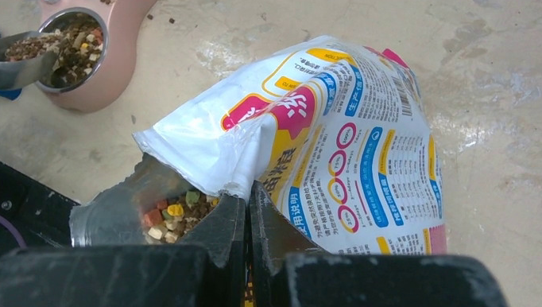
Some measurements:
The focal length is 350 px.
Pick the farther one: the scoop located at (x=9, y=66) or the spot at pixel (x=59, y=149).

spot at pixel (x=59, y=149)

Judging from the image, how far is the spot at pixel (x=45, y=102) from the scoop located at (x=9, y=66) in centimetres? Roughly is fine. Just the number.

18

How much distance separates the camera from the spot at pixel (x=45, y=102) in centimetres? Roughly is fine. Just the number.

53

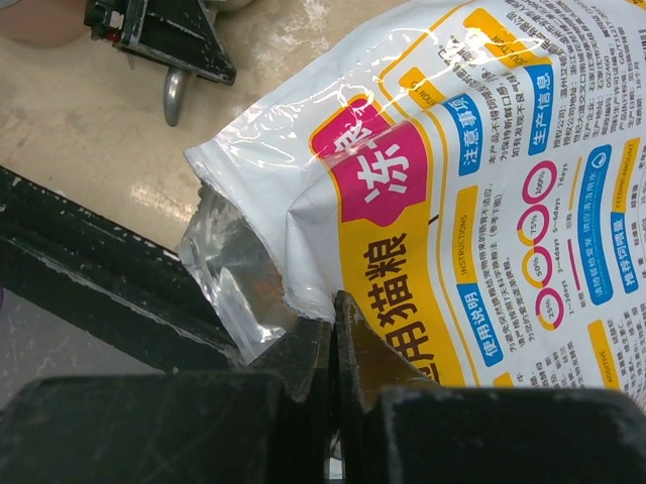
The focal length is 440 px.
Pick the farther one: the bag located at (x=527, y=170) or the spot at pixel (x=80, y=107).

spot at pixel (x=80, y=107)

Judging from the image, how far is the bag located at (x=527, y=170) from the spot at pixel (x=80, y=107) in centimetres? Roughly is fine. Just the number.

39

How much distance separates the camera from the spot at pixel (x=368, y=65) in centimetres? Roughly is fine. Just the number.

18

